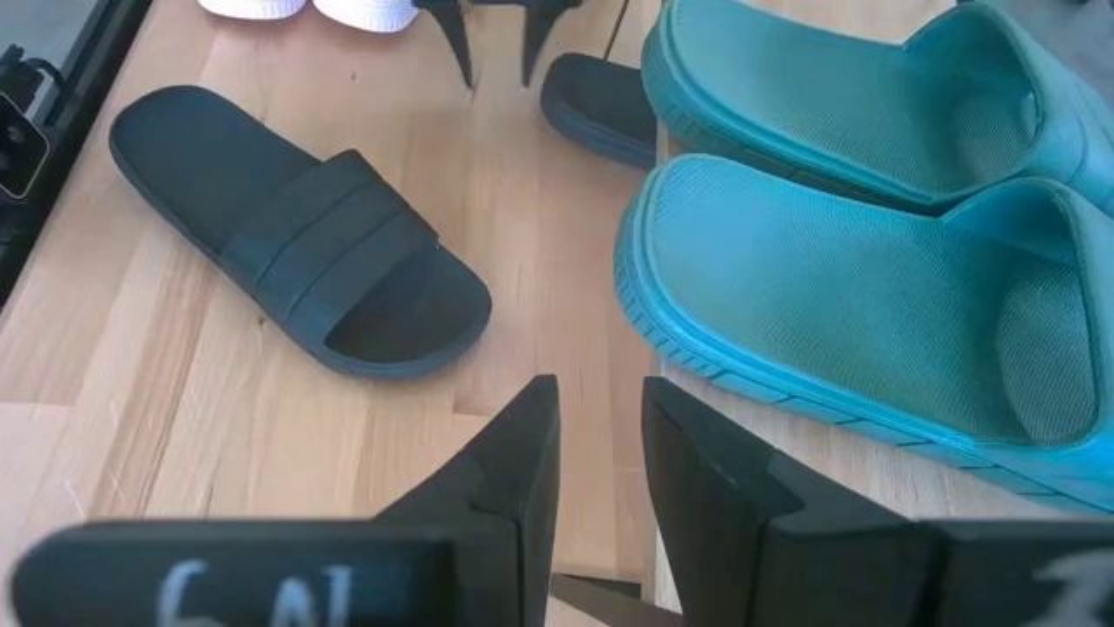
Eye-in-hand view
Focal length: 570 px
* **the black slide @ (x=300, y=220) grip opening:** 9.5cm
* **depth reading for the black slide @ (x=300, y=220):** 29.2cm
